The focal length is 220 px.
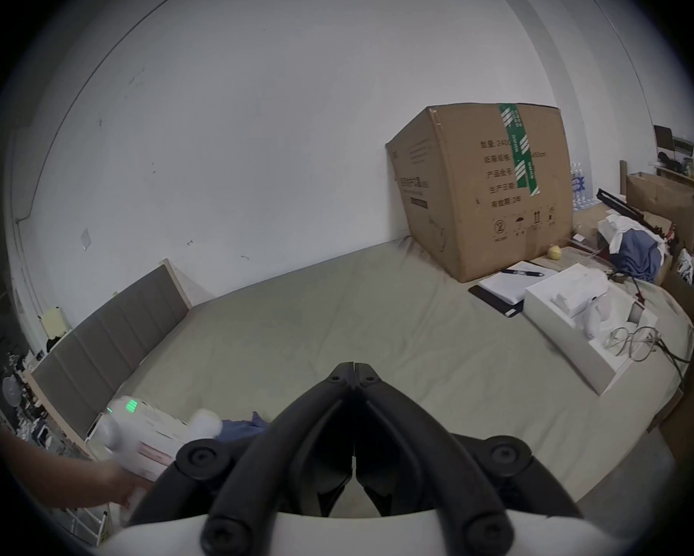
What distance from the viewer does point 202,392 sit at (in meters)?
0.477

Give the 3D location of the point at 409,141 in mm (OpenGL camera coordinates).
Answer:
(212, 464, -632)

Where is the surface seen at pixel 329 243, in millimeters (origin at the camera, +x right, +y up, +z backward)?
(-92, 186, -1160)

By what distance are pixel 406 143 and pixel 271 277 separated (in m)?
0.987

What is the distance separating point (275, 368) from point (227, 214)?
0.953 m

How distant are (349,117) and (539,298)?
1.076 m

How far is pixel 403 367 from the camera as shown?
40.2 cm

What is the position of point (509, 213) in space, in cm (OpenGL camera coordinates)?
(46.8, 18.3, -49.9)

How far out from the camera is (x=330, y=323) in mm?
622

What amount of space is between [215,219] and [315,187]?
2.006 ft

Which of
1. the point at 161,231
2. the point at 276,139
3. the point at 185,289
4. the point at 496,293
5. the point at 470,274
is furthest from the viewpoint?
the point at 185,289

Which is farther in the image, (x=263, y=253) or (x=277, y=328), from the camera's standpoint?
(x=263, y=253)

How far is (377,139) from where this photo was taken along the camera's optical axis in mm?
945

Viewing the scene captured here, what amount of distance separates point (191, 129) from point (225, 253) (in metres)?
0.797

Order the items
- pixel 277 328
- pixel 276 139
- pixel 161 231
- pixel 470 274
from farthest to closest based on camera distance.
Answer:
pixel 161 231, pixel 276 139, pixel 277 328, pixel 470 274

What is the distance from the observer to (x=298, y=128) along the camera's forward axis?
914 millimetres

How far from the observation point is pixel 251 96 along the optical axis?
81.7cm

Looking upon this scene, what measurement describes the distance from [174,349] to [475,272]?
1.241 meters

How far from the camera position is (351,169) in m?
1.009

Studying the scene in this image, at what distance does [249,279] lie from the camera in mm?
1237

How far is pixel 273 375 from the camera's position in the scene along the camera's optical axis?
48.7cm

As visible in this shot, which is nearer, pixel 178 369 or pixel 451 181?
pixel 451 181
